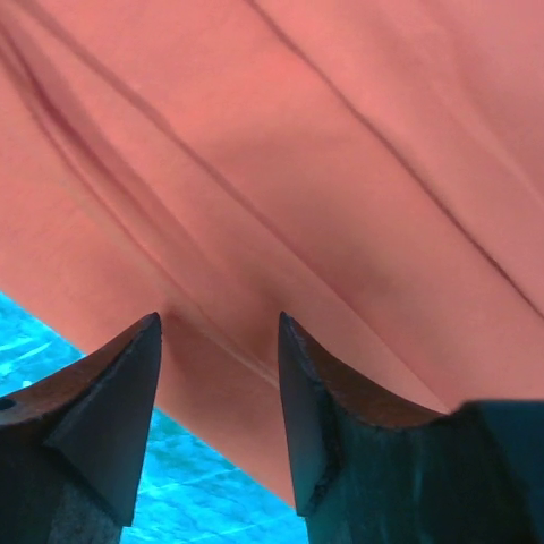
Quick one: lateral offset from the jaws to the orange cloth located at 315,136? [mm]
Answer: right by 31 millimetres
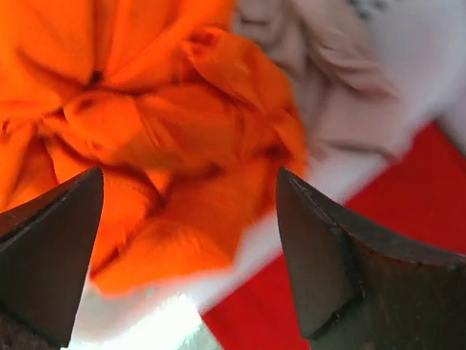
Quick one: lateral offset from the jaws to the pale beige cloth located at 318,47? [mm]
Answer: right by 68 millimetres
